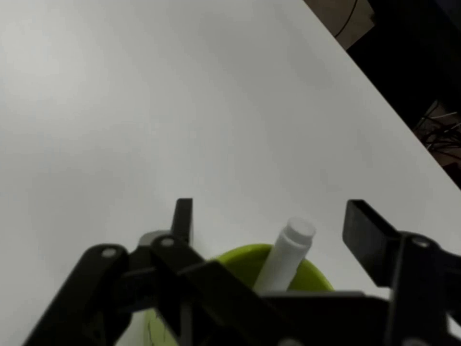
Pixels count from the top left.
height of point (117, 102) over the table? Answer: Its height is 0.0 cm.
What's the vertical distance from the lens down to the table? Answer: The camera is at 24.8 cm.
